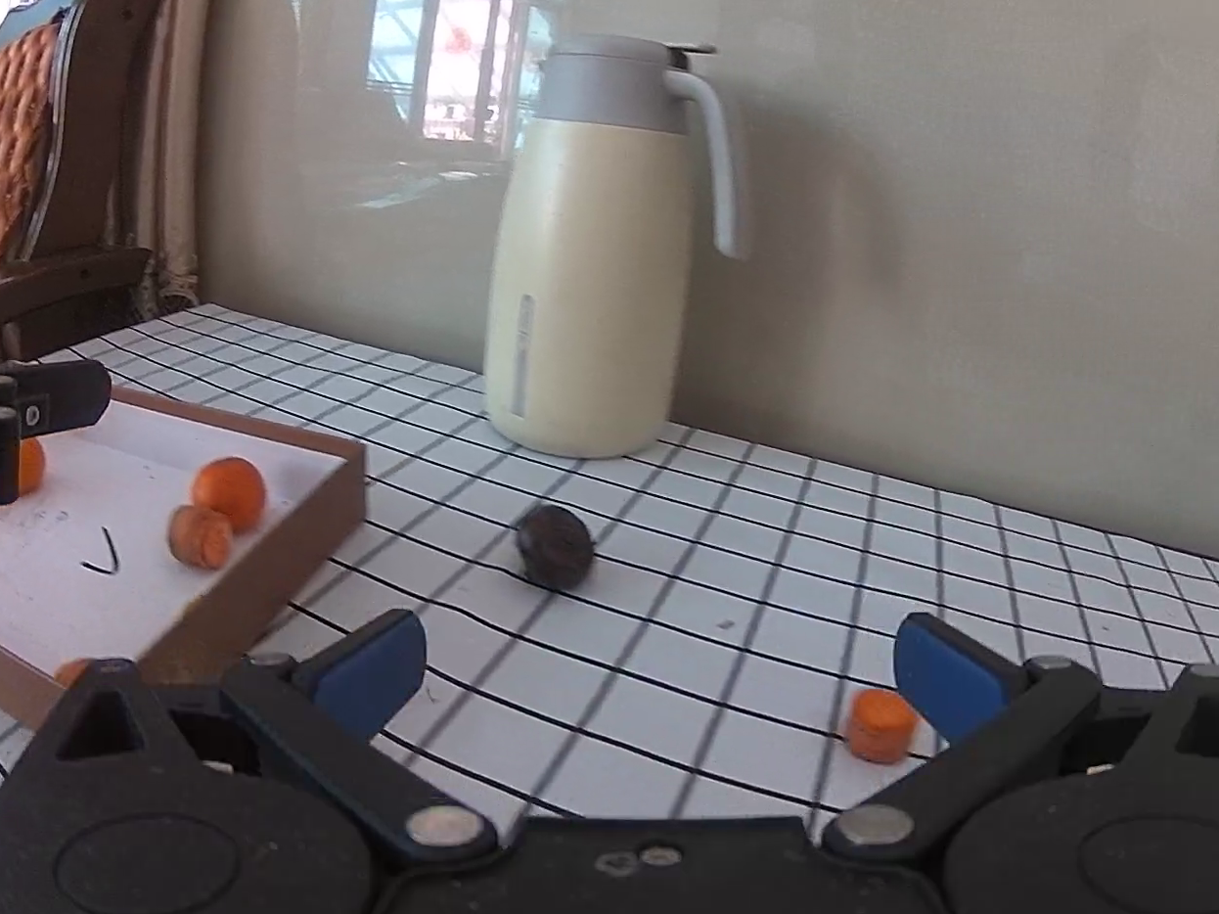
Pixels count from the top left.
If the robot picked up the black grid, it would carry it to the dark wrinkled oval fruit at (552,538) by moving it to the left in the frame.
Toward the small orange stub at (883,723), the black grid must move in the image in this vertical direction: down.
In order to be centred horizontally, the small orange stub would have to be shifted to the left.
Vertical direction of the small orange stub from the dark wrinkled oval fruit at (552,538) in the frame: down
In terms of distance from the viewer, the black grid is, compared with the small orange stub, farther.
